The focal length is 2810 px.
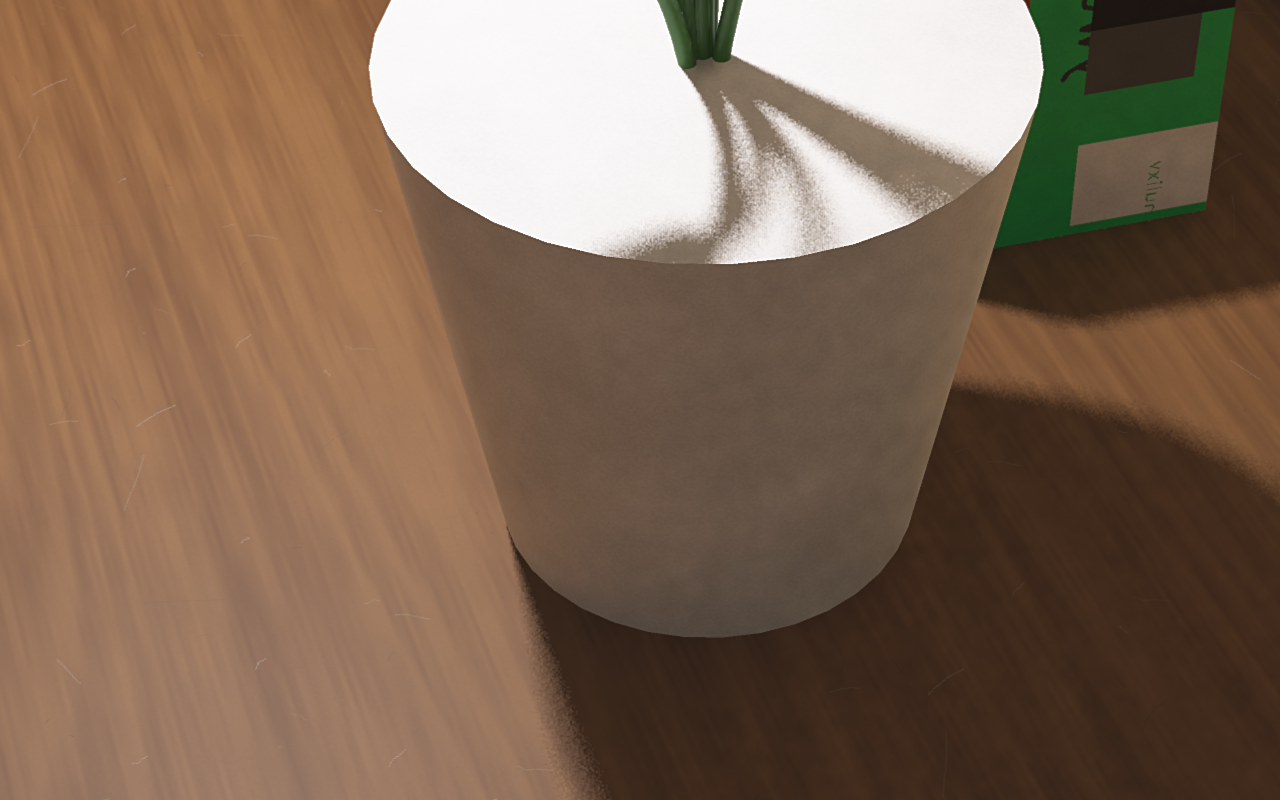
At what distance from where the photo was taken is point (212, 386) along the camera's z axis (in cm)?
71.6

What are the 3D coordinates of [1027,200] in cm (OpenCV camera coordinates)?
(10.2, -5.3, 74.2)

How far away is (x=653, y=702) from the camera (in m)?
0.634

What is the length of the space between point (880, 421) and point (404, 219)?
0.672ft

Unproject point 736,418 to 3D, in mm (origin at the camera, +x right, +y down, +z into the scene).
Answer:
(20, 4, 584)

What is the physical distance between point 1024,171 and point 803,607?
0.152m

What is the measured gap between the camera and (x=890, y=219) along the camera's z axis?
555mm

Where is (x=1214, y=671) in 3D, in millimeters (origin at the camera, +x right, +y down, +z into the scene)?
(130, 61, 637)

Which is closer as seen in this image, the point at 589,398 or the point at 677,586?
the point at 589,398

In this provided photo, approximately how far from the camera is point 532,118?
1.910 ft

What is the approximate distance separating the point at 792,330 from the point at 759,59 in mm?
66

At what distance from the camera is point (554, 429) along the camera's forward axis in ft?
1.978

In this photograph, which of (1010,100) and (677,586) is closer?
(1010,100)

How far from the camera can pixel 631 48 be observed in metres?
0.600

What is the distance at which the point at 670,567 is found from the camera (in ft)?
2.058

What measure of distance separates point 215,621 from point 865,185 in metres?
0.195

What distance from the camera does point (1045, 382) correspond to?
711 mm

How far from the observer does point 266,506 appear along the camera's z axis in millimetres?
683

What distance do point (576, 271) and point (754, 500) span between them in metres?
0.080

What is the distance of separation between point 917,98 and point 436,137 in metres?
0.100

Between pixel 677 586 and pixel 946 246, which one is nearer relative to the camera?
pixel 946 246
